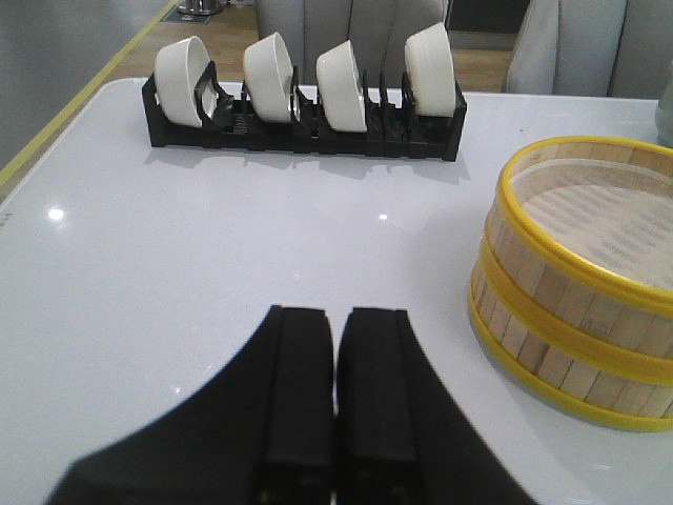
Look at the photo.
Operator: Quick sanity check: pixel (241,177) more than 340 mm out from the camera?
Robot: yep
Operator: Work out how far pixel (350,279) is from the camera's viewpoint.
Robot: 498 mm, roughly.
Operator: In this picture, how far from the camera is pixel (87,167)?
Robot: I'd say 631 mm.
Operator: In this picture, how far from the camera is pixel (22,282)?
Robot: About 473 mm.
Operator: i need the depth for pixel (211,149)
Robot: Estimated at 680 mm.
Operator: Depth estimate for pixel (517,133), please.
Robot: Its depth is about 763 mm.
